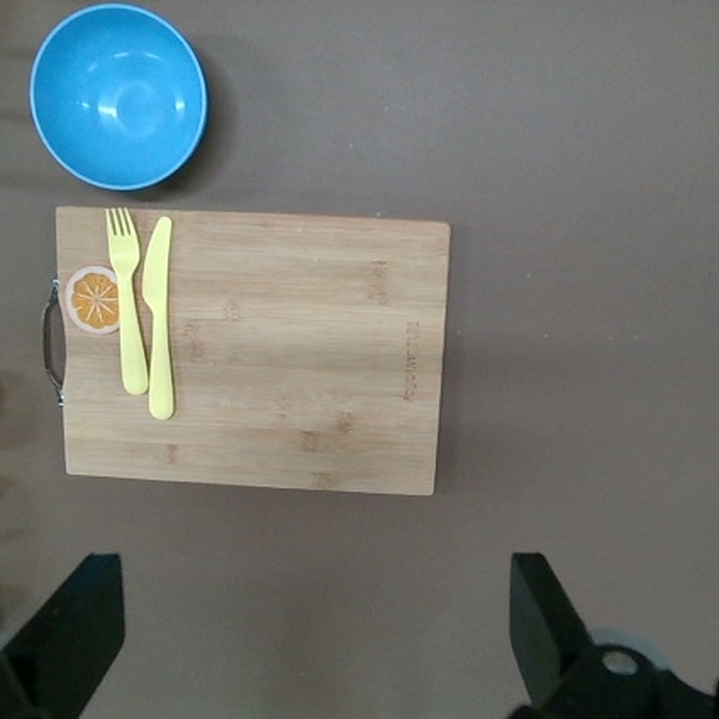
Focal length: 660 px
<question>Does the hand's line of travel pass the bamboo cutting board located at [307, 319] at a distance of 3 cm or less? Format: JSON</question>
<answer>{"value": false}</answer>
<question>What's the planar correction from the current tool axis to the orange located at [92, 287]? Give it in cm. Roughly is fine. Format: JSON Positive means left and down.</question>
<answer>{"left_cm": 21, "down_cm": -6}</answer>
<question>Forward distance along the approach axis, fingertips to the orange located at [92, 287]? Give it in cm. Roughly is fine. Format: JSON</question>
<answer>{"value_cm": 39}</answer>
<question>In the direction the gripper is pointing, how far off is the bamboo cutting board located at [307, 319]? Give it in cm. Roughly is fine. Format: JSON</question>
<answer>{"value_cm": 39}</answer>
